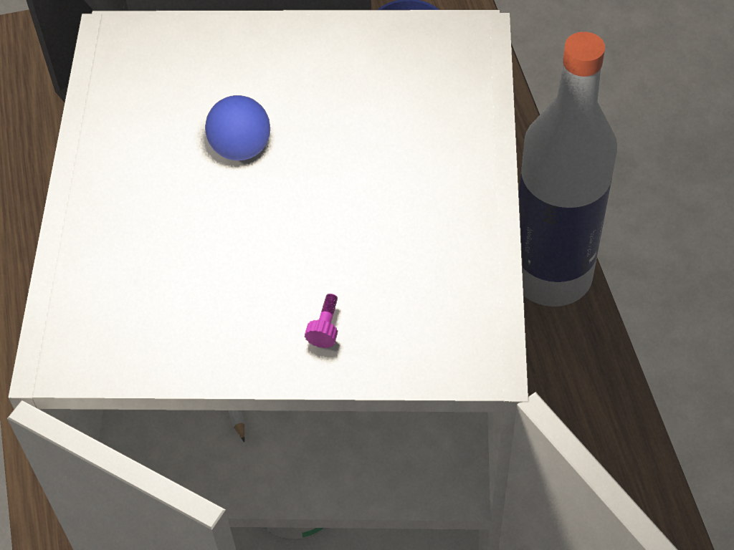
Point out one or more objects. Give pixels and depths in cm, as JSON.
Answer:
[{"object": "ball", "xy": [237, 127], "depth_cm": 89.1}, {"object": "bolt", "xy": [323, 326], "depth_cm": 82.7}]

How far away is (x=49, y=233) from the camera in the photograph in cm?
89.4

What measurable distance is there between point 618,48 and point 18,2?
1183mm

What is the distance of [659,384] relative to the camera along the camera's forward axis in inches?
88.23

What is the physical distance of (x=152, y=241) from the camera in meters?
0.888

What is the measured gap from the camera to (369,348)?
83.9 cm

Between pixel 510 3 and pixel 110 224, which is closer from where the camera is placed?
pixel 110 224

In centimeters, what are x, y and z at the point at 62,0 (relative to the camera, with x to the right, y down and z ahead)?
(-29.2, -26.4, 133.4)

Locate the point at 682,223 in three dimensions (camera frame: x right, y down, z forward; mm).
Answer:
(548, -90, 2420)

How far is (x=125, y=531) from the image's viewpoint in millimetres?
872

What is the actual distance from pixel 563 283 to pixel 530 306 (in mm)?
46

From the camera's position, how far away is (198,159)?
926 mm

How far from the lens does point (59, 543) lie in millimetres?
1154

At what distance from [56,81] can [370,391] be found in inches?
28.04

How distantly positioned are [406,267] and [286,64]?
0.192 m

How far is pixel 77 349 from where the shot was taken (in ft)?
2.771

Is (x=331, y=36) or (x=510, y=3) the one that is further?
(x=510, y=3)
